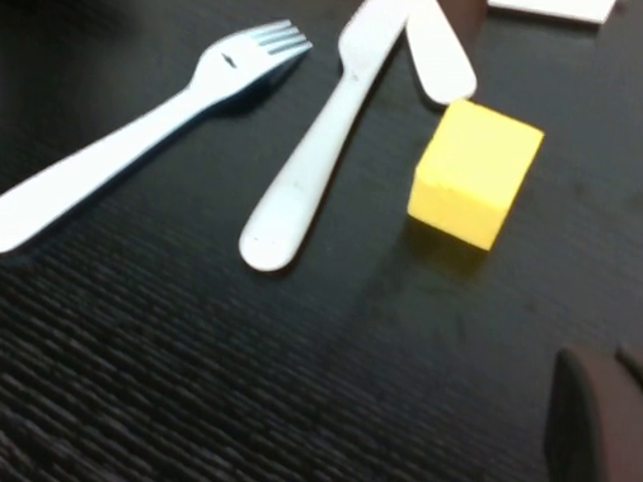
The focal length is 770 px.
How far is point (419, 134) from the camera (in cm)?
31.6
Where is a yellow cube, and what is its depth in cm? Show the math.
Pixel: (478, 157)
Edges: (443, 230), (499, 113)
Apparent size = sqrt((499 - 443)^2 + (230 - 113)^2) = 130 px
Real size: about 4.8 cm
Depth = focal length * real size / apparent size = 770 * 4.8 / 130 = 28.4 cm
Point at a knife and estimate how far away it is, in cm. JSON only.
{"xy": [275, 230], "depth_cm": 29.4}
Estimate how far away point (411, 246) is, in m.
0.293
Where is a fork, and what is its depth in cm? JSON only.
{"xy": [235, 61], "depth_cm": 32.0}
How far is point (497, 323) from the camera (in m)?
0.280
